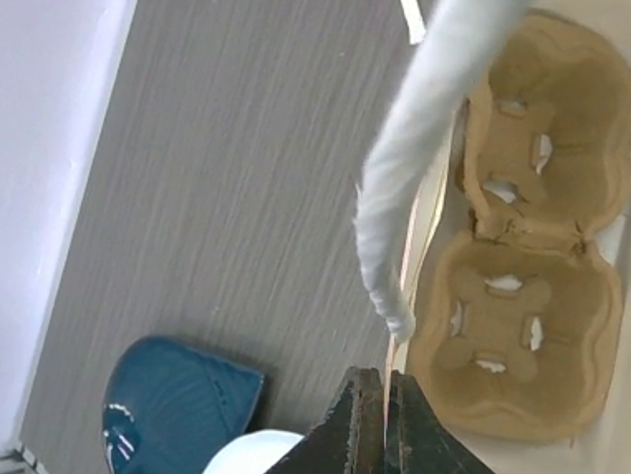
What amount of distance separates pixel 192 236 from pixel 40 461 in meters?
0.349

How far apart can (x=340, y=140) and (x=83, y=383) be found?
397 millimetres

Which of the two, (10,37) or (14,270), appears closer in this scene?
(10,37)

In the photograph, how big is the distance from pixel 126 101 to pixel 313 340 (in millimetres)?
327

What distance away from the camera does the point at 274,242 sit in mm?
552

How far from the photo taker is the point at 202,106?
2.015 ft

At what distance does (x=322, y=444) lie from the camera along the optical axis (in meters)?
0.094

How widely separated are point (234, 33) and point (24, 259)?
1.138ft

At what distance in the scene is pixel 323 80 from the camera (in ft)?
1.739

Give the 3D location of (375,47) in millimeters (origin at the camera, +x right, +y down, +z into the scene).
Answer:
(46, -142, 501)

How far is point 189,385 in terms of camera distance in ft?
1.878

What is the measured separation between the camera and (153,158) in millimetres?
653

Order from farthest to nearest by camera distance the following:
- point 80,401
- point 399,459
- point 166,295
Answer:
point 80,401 > point 166,295 > point 399,459

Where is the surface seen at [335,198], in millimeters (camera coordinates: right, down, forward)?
(17, -30, 516)

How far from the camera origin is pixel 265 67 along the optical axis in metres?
0.569

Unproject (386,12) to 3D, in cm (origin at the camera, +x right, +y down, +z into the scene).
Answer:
(5.4, -16.6, 49.7)

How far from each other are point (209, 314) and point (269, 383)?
91 mm

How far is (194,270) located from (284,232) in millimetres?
110

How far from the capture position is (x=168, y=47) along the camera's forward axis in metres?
0.650

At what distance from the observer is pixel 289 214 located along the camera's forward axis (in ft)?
1.783

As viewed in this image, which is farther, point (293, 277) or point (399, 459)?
point (293, 277)

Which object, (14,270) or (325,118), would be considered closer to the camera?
(325,118)

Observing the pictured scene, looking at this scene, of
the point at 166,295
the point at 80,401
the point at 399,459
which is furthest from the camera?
the point at 80,401
